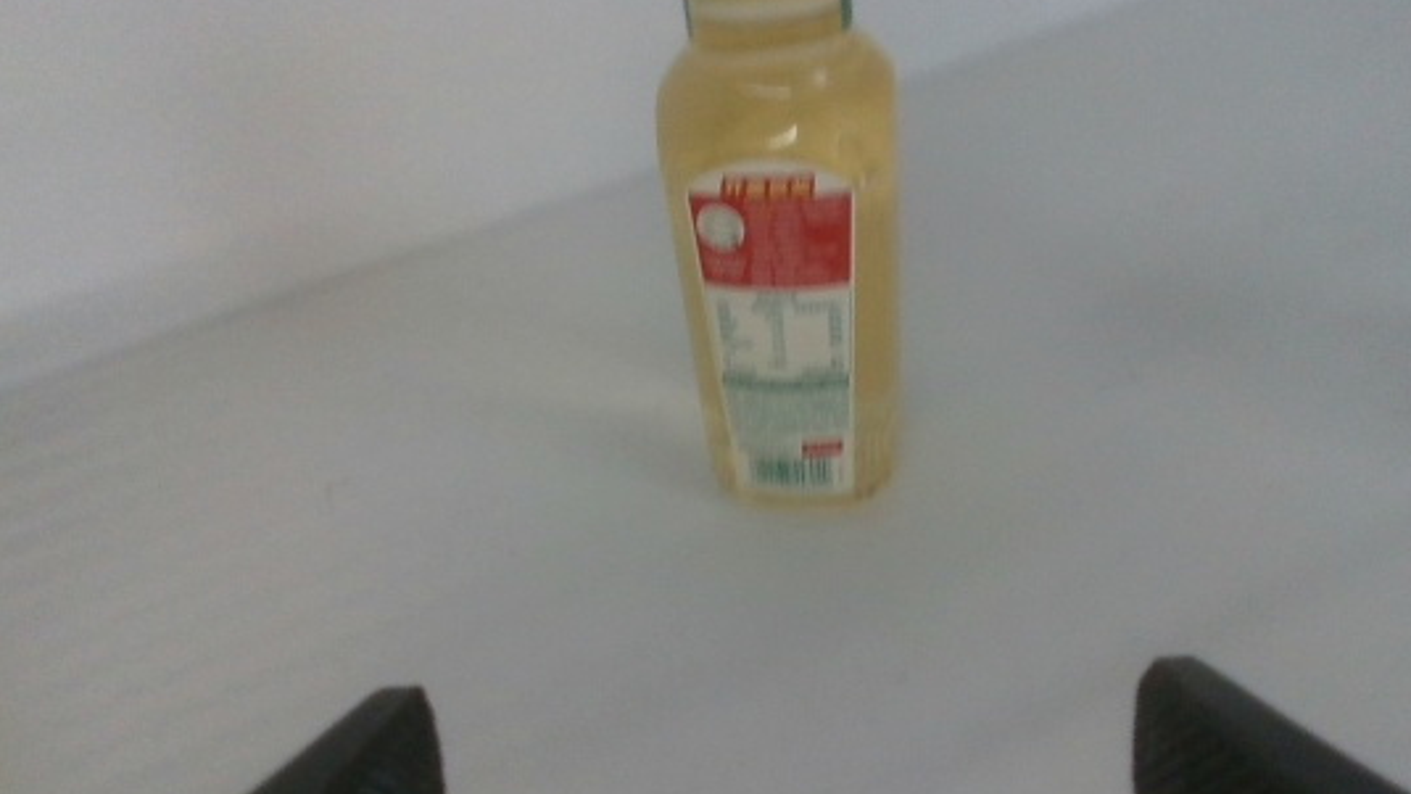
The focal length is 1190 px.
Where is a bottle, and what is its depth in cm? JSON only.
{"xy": [776, 112], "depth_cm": 29.0}
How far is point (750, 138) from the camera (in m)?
0.292
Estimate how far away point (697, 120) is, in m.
0.295
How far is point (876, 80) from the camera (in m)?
0.297
